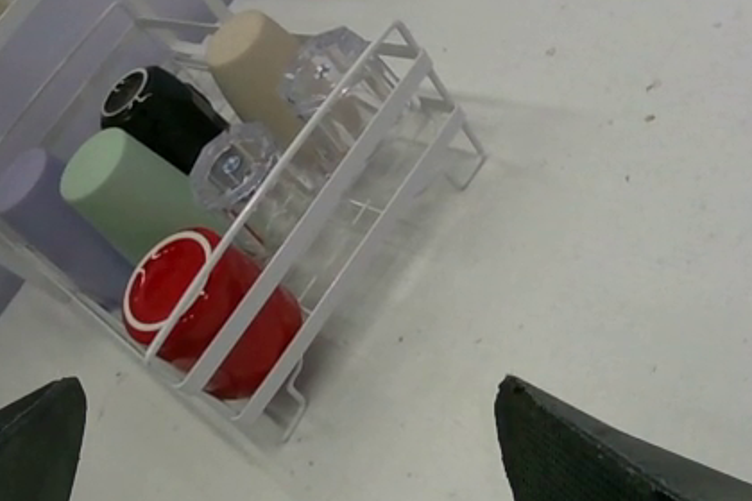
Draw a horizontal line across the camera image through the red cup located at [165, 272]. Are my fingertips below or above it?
below
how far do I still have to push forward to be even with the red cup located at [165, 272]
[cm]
20 centimetres
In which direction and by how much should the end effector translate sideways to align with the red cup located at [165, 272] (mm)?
left: 78 millimetres
